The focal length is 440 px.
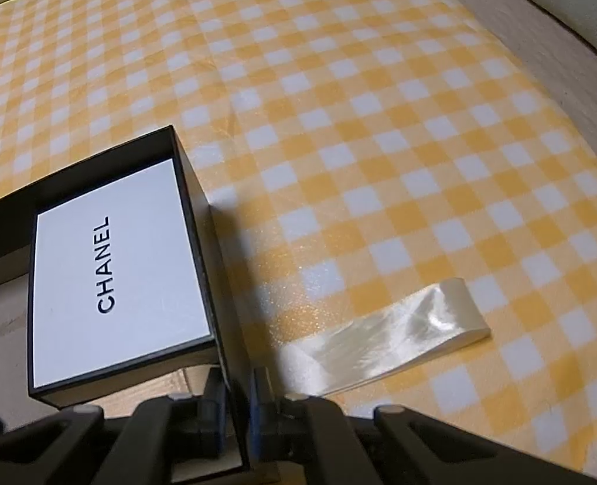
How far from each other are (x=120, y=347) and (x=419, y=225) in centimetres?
17.0

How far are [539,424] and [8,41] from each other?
645mm

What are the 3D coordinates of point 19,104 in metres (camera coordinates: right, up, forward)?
(-0.275, 0.146, 0.360)

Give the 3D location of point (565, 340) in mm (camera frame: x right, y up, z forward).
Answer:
(143, -48, 196)

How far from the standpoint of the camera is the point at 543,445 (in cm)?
17.1

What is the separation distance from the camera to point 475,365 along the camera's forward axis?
0.648 ft

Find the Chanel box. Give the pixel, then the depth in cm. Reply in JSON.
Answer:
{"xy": [115, 274], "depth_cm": 17.3}

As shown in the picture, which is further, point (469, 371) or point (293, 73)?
point (293, 73)

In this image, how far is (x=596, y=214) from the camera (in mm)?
233

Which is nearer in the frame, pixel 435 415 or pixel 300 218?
pixel 435 415

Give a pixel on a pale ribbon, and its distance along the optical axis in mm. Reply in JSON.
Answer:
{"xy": [389, 332], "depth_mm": 209}

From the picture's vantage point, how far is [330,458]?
6.7 cm

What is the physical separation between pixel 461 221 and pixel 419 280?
4.7 cm

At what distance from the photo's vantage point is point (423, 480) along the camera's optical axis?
61 mm

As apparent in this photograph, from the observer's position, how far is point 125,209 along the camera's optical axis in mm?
192

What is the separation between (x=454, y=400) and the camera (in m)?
0.190

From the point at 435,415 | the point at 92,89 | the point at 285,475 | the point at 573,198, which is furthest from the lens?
the point at 92,89

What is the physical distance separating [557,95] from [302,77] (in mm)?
206

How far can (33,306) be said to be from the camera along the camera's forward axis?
169mm
